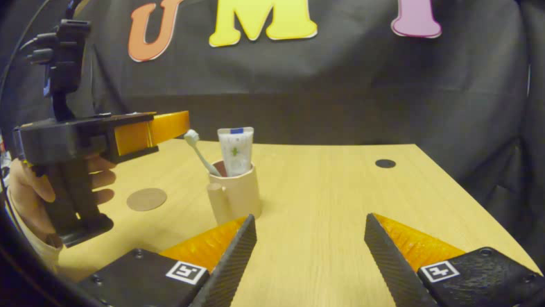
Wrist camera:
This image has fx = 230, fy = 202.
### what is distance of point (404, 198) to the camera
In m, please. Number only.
0.359

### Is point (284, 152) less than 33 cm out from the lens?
no

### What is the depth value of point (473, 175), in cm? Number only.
51.6

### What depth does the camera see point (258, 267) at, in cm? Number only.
26.2

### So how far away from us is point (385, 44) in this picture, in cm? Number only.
47.7

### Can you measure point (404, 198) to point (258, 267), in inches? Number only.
11.4

